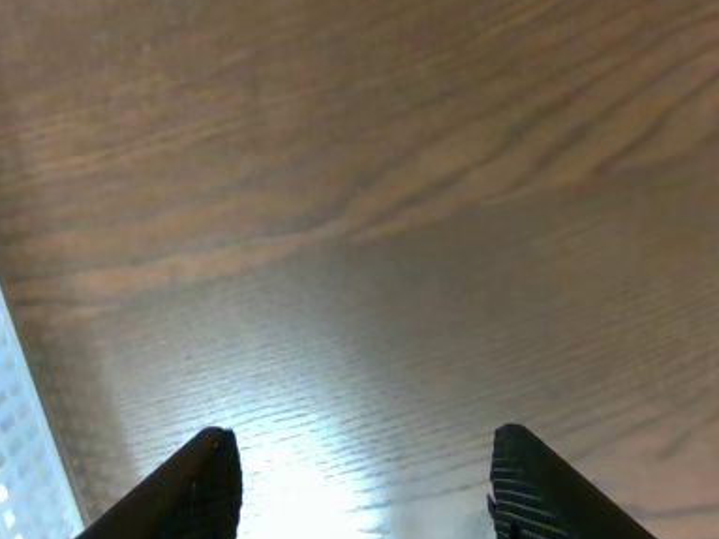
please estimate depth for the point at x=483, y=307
approx. 0.356 metres
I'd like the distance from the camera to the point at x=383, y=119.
approx. 0.338 metres
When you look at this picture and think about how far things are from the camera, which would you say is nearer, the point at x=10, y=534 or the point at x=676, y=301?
the point at x=10, y=534
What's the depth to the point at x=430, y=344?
approx. 0.359 metres
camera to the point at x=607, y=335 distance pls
approx. 0.360 metres
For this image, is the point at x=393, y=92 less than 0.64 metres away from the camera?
yes
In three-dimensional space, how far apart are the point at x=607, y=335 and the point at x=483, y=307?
approx. 0.076 metres
